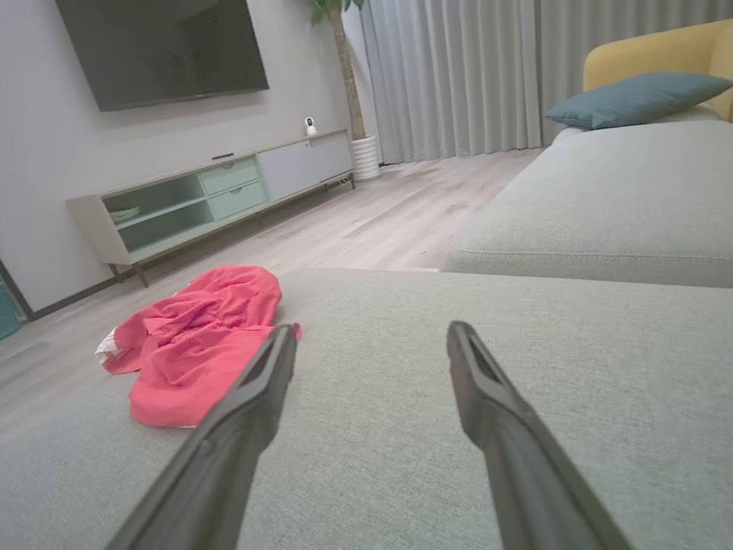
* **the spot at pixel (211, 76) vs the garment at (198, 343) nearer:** the garment at (198, 343)
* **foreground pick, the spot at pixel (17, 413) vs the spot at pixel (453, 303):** the spot at pixel (453, 303)
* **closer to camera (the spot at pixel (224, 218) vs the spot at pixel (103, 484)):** the spot at pixel (103, 484)
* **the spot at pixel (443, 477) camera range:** 20.1 cm
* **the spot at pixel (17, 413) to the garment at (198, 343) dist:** 118.6 cm
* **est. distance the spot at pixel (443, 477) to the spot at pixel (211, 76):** 285.9 cm
